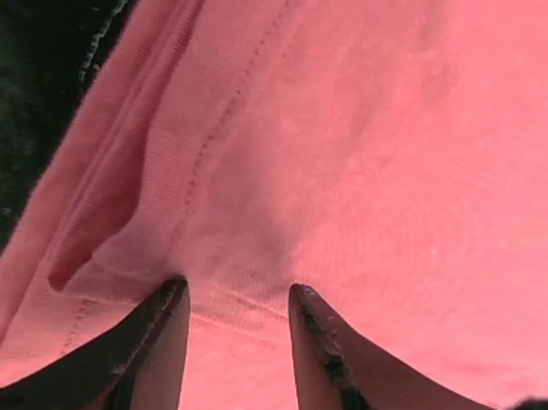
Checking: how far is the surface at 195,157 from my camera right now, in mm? 133 mm.
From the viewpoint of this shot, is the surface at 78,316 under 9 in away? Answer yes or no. Yes.
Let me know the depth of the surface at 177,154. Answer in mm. 130 mm.
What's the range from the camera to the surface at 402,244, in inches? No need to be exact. 7 in.
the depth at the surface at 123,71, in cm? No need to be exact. 12 cm.
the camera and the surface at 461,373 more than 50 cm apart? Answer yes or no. No.
